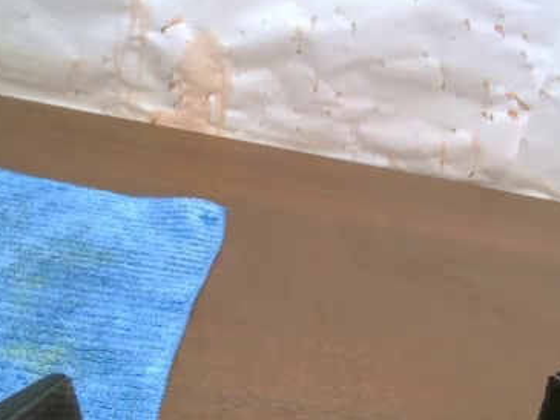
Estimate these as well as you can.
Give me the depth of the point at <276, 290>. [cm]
The depth is 38.1cm.

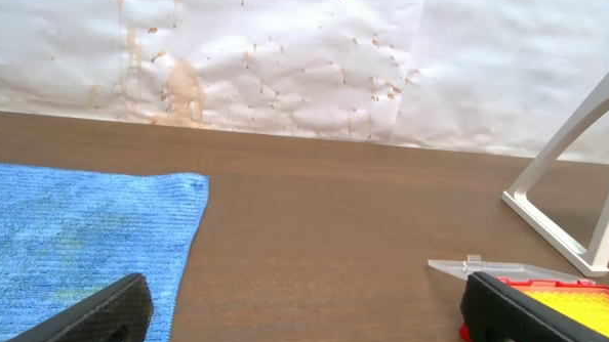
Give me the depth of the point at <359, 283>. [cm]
The depth is 33.5cm.

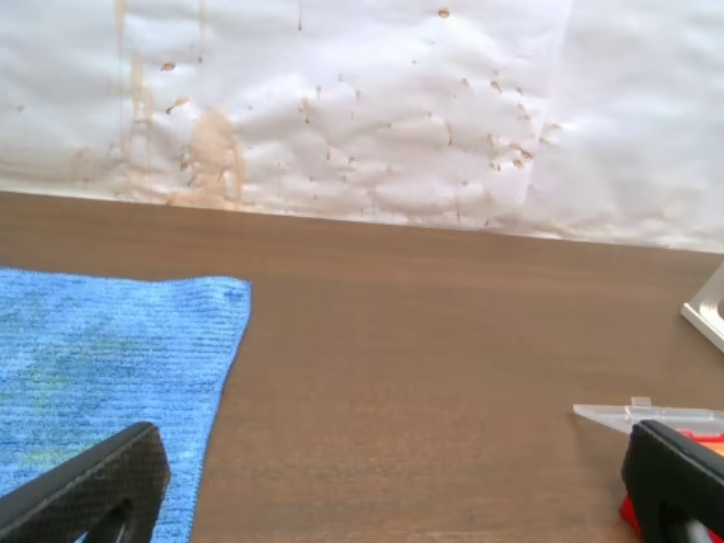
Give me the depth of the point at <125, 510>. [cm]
The depth is 9.1cm.

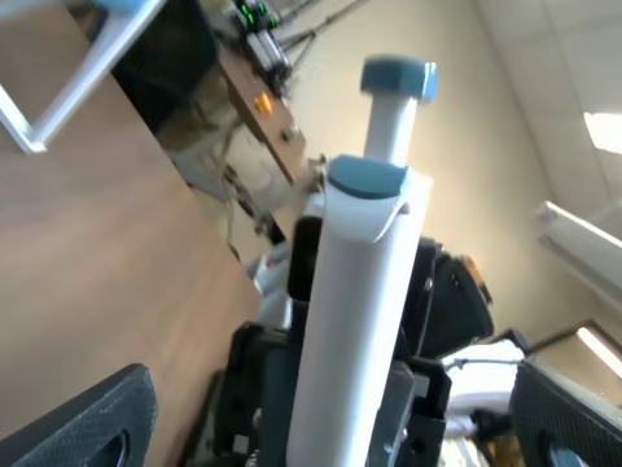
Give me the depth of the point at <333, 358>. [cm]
The depth is 10.9cm.

